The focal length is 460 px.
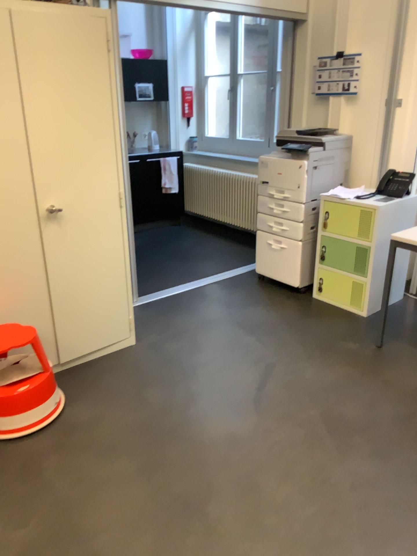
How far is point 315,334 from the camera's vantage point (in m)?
3.06

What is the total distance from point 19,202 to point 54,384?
98 cm

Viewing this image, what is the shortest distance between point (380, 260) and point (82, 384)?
2.08 m

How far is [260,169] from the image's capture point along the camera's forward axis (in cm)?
374

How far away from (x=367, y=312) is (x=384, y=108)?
1.51m

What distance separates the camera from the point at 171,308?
3.45 meters

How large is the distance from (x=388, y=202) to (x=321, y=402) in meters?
1.42

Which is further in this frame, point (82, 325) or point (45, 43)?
point (82, 325)

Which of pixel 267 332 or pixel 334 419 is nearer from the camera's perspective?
pixel 334 419

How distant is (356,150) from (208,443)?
257cm

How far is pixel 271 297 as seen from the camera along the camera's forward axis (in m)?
3.63

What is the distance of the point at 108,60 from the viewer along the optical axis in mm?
2350

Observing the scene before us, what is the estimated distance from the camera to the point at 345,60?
3.52 meters

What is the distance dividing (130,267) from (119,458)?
1196 millimetres

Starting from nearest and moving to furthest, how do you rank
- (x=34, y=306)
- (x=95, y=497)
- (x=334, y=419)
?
(x=95, y=497)
(x=334, y=419)
(x=34, y=306)

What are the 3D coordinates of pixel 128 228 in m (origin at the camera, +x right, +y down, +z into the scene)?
(-0.48, -0.26, 2.76)

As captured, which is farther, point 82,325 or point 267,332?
point 267,332

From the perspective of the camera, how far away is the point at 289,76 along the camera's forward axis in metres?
4.09

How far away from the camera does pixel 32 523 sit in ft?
5.60

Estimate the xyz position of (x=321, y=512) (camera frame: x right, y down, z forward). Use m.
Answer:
(0.43, 0.91, 1.74)

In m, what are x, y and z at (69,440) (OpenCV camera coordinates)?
(-0.64, 0.78, 2.12)

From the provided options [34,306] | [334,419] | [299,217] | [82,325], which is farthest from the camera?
[299,217]

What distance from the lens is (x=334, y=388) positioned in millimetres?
2486
